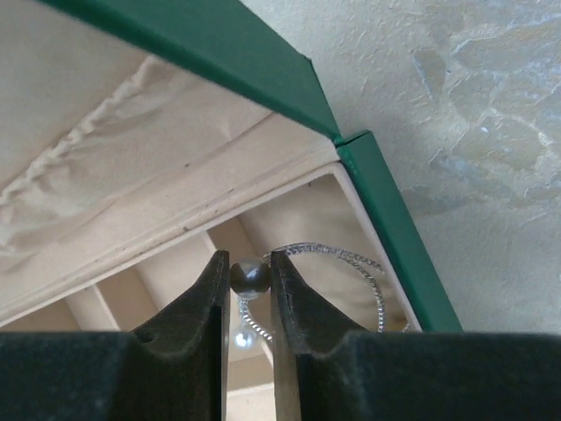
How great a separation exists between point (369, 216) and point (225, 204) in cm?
4.9

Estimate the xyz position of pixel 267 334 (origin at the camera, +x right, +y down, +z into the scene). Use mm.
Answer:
(-6, 56, 185)

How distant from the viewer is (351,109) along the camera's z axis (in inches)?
7.06

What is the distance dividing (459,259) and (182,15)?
0.158m

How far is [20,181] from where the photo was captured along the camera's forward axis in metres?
0.109

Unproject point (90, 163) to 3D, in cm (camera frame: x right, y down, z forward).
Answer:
(-5.4, -1.3, 11.3)

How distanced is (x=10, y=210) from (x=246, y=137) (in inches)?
3.04

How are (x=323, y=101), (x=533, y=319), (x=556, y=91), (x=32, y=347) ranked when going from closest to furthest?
1. (x=32, y=347)
2. (x=323, y=101)
3. (x=556, y=91)
4. (x=533, y=319)

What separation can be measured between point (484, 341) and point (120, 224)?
5.90 inches

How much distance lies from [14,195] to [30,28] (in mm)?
67

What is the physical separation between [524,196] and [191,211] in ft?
0.426

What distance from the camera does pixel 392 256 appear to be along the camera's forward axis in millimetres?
128

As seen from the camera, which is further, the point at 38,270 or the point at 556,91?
the point at 38,270

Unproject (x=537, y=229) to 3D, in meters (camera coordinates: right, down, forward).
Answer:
(0.101, 0.008, 0.167)

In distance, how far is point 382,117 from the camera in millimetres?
176

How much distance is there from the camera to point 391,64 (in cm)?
17.0

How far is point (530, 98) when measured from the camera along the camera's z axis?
0.157 metres

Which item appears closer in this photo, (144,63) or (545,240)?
(144,63)

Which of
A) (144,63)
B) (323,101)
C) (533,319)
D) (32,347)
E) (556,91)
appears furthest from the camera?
(533,319)

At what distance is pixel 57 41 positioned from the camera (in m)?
0.069

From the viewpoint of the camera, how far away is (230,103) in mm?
114

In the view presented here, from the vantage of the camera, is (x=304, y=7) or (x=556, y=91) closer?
(x=556, y=91)

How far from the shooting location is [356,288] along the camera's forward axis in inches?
7.52
